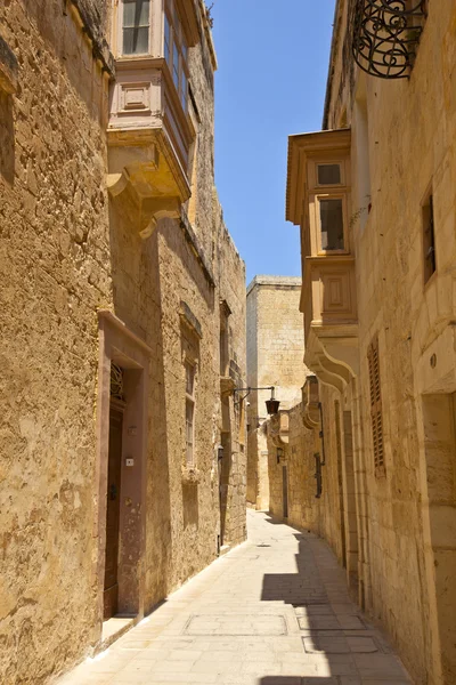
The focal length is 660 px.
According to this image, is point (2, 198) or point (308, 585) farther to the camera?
point (308, 585)

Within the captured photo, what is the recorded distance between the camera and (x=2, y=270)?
4008mm

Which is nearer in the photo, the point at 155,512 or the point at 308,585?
the point at 155,512

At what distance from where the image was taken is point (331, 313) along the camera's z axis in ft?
27.6

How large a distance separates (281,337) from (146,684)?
27858mm

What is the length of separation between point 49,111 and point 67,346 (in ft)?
5.76

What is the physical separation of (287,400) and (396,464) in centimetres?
2557

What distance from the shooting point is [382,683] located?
4.57 meters

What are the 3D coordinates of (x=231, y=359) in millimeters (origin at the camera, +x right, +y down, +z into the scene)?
(101, 416, 16547)

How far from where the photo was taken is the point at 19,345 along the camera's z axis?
4.22 m

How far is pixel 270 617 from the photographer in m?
7.02

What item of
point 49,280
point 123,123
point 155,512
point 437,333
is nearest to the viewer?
point 437,333

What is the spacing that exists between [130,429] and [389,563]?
9.90 ft

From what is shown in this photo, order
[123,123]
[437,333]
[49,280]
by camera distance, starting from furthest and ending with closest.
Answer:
1. [123,123]
2. [49,280]
3. [437,333]

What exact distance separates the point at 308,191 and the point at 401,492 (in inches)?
192

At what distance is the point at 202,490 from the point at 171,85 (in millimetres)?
6816

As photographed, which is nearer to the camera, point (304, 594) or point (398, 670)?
point (398, 670)

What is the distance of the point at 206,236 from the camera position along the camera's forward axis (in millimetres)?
12891

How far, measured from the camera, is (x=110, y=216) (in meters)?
6.32

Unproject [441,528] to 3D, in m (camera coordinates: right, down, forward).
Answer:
(1.27, 1.10, 3.91)

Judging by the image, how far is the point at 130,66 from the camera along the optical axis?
636 cm

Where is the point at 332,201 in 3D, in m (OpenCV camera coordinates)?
(1.41, -1.90, 8.87)

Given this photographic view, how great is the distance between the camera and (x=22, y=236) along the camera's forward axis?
14.1ft
